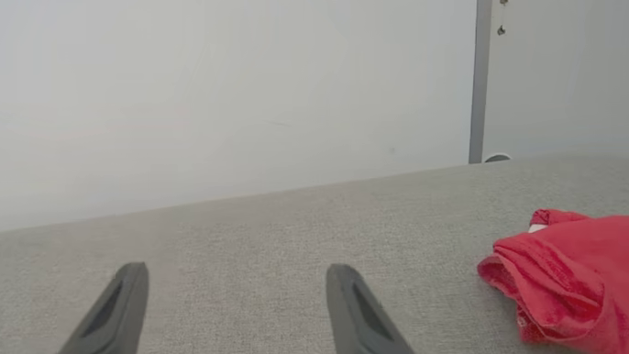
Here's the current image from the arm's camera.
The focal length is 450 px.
Could you estimate how much farther pixel (383, 105) is from the camera than pixel (307, 246)?
Answer: 26 centimeters.
In this picture, how far from the camera is pixel (243, 5)?
Answer: 55 centimeters.
Looking at this photo, is pixel (590, 297) or pixel (223, 143) farther from where the picture was taken?
Answer: Pixel (223, 143).
Pixel (590, 297) to pixel (307, 246), how far?
Answer: 19 centimeters.
what is distance of pixel (255, 340) to the camera
Answer: 28 centimeters.
Say whether pixel (216, 311) is located less than 17 centimeters from the camera that shot this.
Answer: No.
